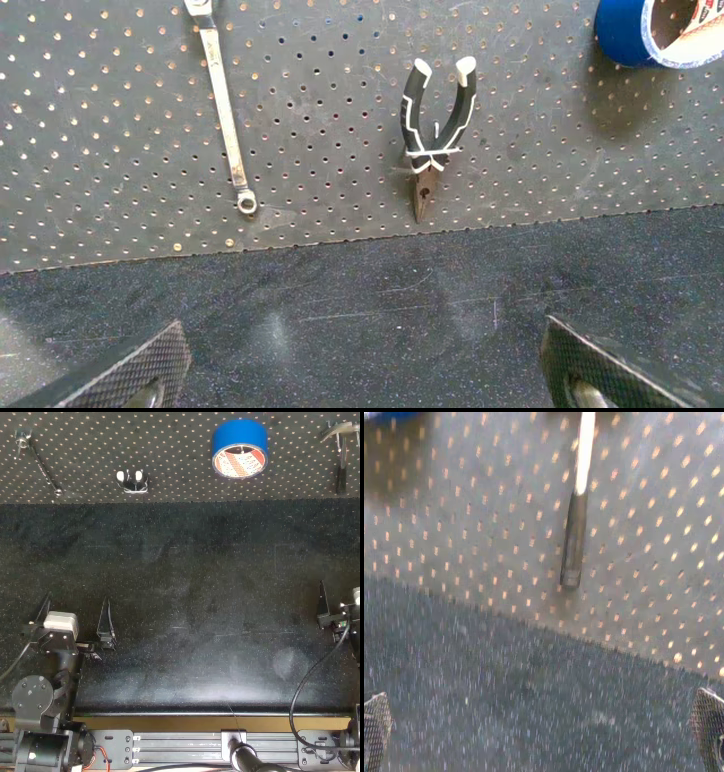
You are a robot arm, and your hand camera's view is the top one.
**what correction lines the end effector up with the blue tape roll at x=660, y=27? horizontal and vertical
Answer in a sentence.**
Shift 24.3cm right and 7.0cm up.

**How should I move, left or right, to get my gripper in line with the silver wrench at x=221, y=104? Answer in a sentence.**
That's left.

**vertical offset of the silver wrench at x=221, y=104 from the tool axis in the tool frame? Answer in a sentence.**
Shift 1.2cm up to line up.

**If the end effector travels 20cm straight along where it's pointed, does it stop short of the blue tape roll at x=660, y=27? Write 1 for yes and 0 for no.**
1

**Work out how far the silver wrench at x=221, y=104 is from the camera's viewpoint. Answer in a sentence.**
The silver wrench at x=221, y=104 sits about 30.6cm away.

